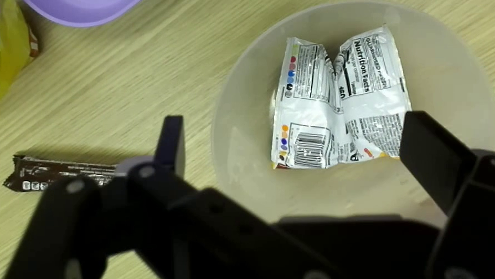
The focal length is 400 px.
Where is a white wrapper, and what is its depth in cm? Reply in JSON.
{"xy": [343, 104], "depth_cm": 33.7}
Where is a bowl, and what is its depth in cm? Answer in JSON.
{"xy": [372, 187], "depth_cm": 36.7}
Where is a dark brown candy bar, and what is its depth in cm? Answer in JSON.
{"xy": [37, 172], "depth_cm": 37.7}
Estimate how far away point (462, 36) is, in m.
0.352
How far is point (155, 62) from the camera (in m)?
0.373
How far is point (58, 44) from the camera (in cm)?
37.5
